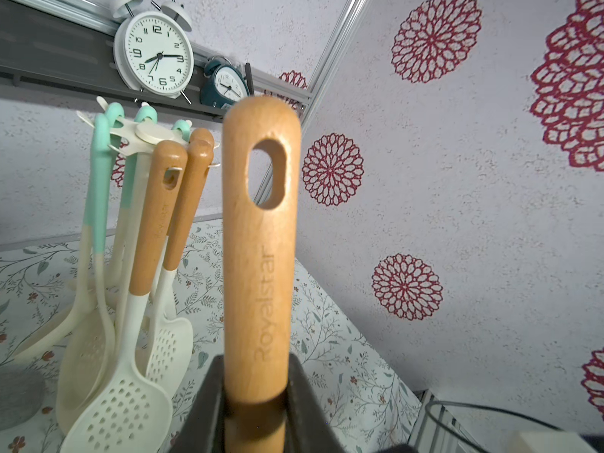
Say the depth of the spot at pixel (140, 218). (in cm) Answer: 17.0
How much further from the camera does the spot at pixel (358, 404) appear to be than the spot at pixel (17, 372)? (in cm) Answer: 31.6
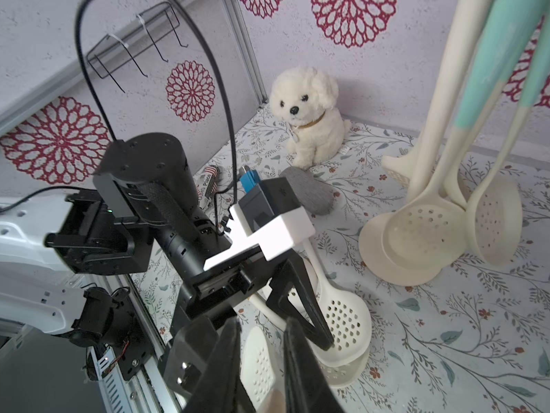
Say the depth of the spot at pixel (113, 45). (in cm) Answer: 51.8
How much further from the camera does the spot at pixel (402, 21) appear to be than the spot at pixel (467, 30)? (in cm) Answer: 30.3
